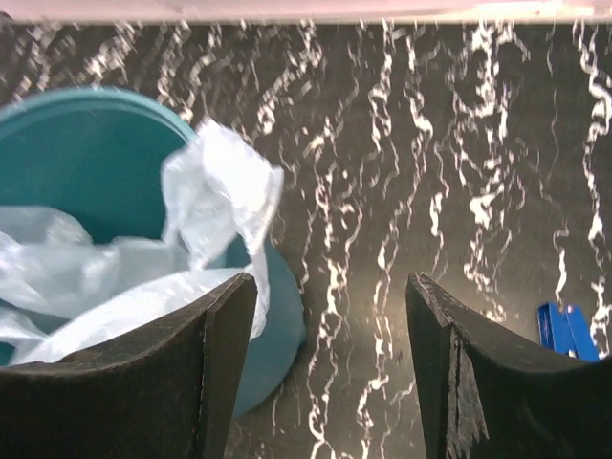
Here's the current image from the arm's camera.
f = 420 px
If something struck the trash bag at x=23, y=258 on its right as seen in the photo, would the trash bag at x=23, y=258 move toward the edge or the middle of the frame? The edge
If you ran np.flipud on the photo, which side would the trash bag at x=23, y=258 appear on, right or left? Left
